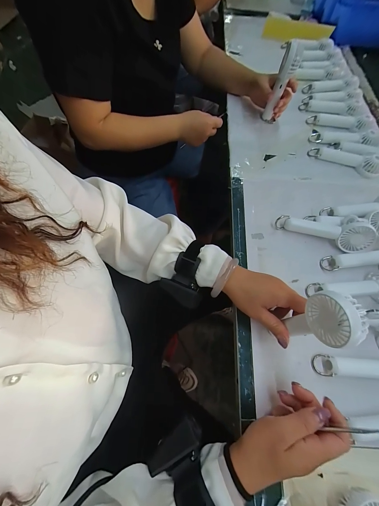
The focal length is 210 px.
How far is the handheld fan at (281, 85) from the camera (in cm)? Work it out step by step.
Opposite edges: (298, 41), (269, 121)
True size ≈ 19.7 cm
Apparent size = √((298 − 269)² + (121 − 41)²) = 85 px
Depth = focal length × true size / apparent size = 210 × 19.7 / 85 = 48.7 cm
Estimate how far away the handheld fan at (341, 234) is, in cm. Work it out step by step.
Opposite edges: (275, 228), (376, 230)
True size ≈ 18.4 cm
Apparent size = √((376 − 275)² + (230 − 228)²) = 101 px
Depth = focal length × true size / apparent size = 210 × 18.4 / 101 = 38.3 cm
